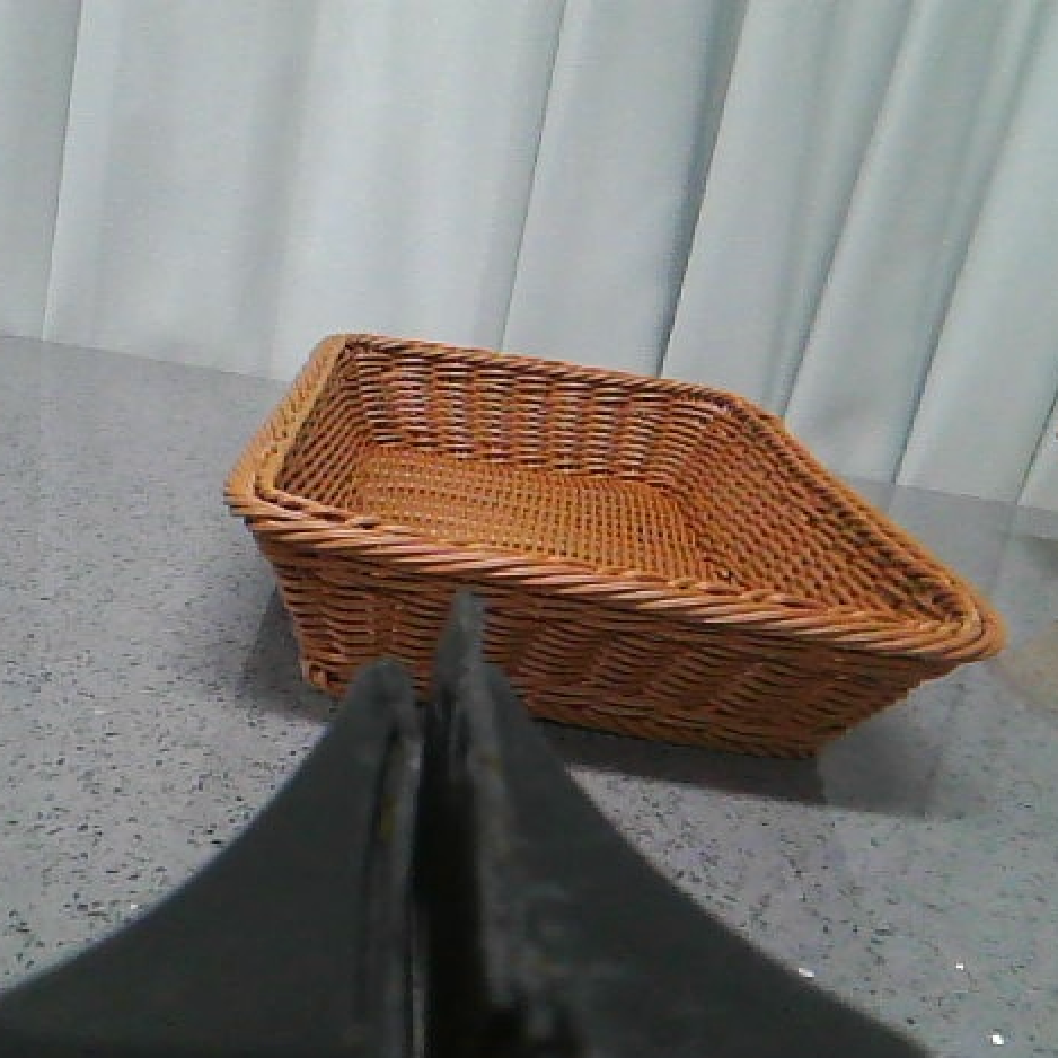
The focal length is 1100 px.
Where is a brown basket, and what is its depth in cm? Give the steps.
Location: (616, 632)
Edge pixels: (225, 495), (989, 605)
Apparent size = √((989 − 225)² + (605 − 495)²) = 772 px
True size ≈ 24.1 cm
Depth = focal length × true size ÷ apparent size = 1100 × 24.1 ÷ 772 = 34.3 cm
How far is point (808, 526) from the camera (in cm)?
47.0
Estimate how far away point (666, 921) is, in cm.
6.8
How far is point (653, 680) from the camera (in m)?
0.34
